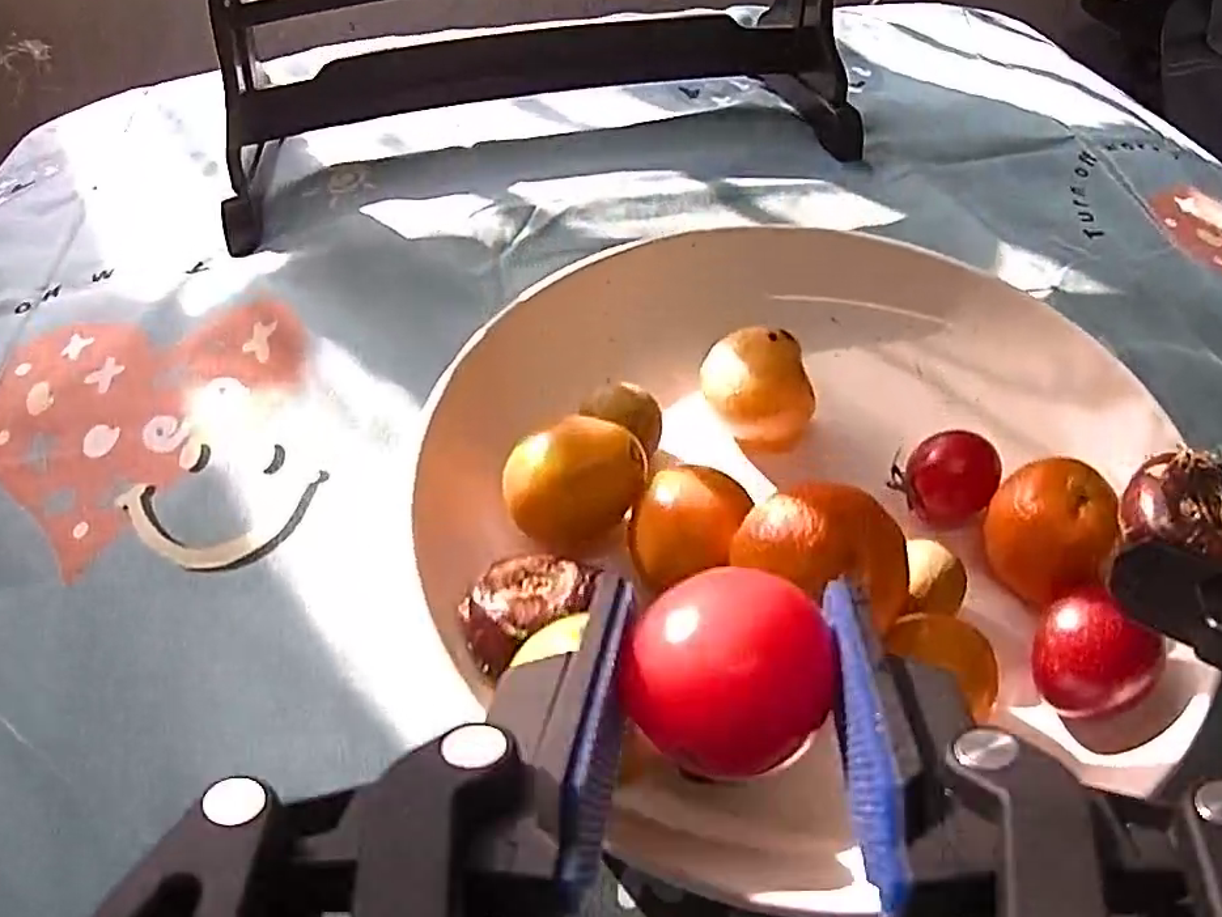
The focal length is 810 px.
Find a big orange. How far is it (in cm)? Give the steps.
Pixel: (817, 533)
Edges: (754, 506), (907, 579)
Apparent span = sqrt((907 - 754)^2 + (579 - 506)^2) = 170 px
Actual span: about 4.2 cm
Distance = focal length * actual span / apparent span = 810 * 4.2 / 170 = 20.0 cm
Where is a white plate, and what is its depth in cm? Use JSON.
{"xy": [919, 344], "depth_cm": 32.1}
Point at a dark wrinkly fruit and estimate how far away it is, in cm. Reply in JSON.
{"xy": [526, 591], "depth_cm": 19.4}
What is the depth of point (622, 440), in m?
0.226
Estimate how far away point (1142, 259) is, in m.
0.387
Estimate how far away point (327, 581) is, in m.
0.225
